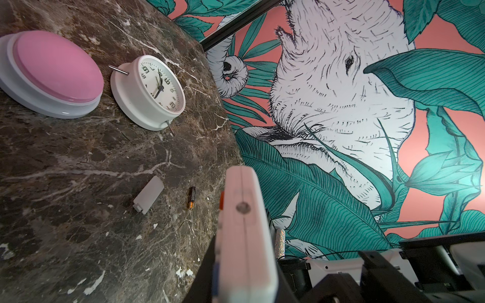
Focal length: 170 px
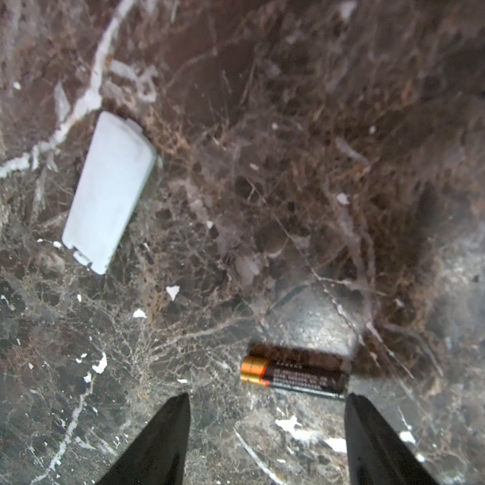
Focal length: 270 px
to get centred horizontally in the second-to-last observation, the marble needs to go right.
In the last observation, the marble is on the right.
